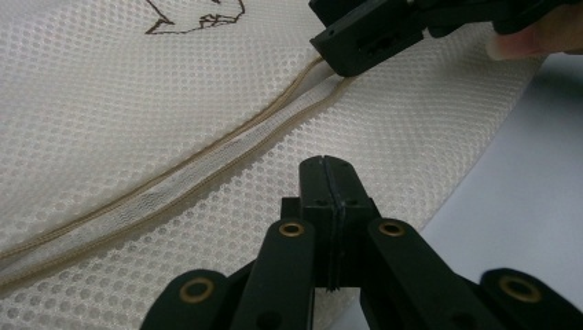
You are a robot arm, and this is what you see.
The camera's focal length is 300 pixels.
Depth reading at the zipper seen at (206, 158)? 116 mm
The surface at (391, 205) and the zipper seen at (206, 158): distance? 74 mm
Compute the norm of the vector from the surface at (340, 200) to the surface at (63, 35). 163 mm
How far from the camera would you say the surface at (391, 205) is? 116 mm
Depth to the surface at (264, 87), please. 136 mm
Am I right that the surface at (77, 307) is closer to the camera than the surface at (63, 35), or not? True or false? true
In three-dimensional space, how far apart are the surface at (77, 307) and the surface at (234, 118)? 83 mm
